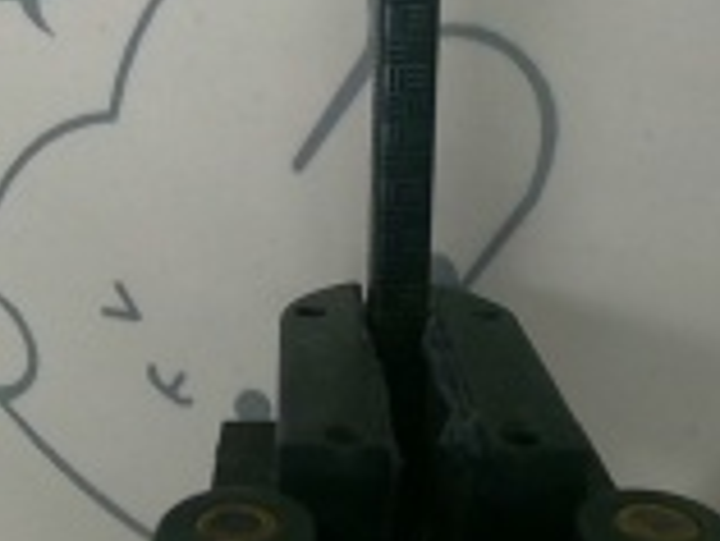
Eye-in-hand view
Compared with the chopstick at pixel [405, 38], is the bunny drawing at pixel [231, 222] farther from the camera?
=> yes
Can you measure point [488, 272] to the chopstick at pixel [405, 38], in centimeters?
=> It comes to 3.0 cm.
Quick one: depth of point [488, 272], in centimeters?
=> Roughly 10.4 cm from the viewpoint.
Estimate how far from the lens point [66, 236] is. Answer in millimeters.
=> The depth is 118 mm.
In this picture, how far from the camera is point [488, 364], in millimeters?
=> Its depth is about 81 mm.
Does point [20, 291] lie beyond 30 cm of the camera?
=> no
